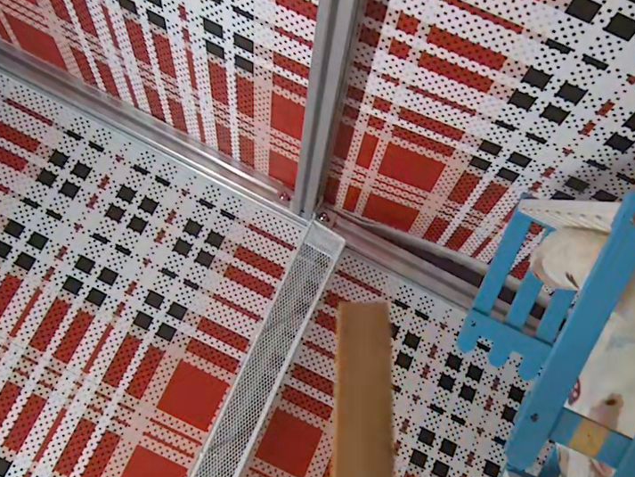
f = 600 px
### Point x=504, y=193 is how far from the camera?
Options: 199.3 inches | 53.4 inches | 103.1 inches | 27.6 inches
27.6 inches

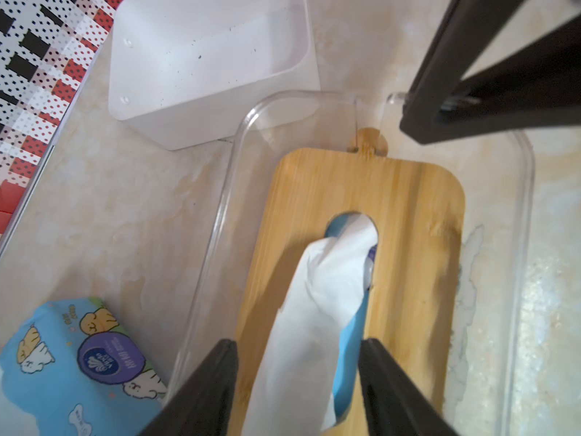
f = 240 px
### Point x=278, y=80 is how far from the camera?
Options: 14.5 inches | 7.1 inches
7.1 inches

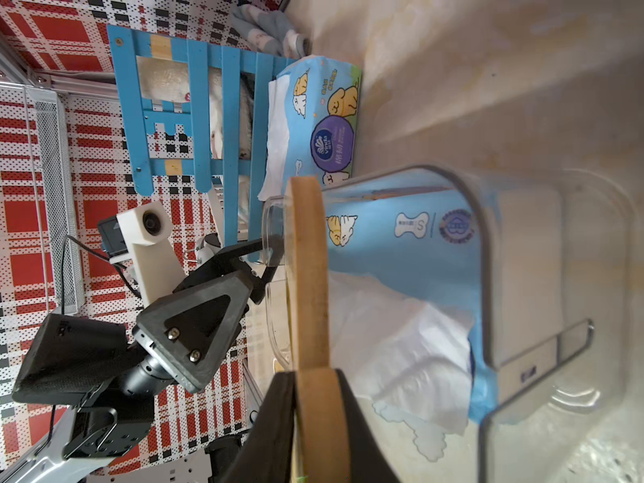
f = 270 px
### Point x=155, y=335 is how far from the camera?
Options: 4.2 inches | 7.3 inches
7.3 inches

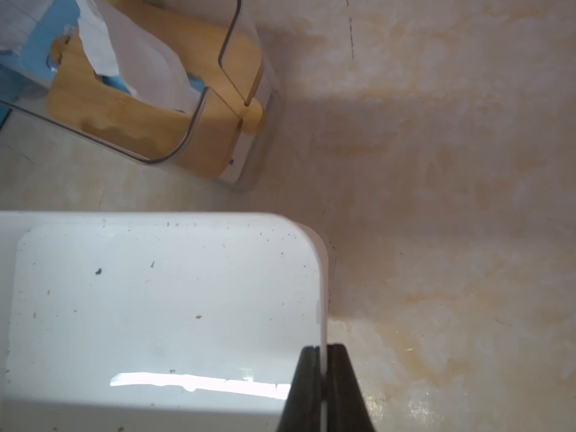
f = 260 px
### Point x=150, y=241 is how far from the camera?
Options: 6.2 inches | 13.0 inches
6.2 inches

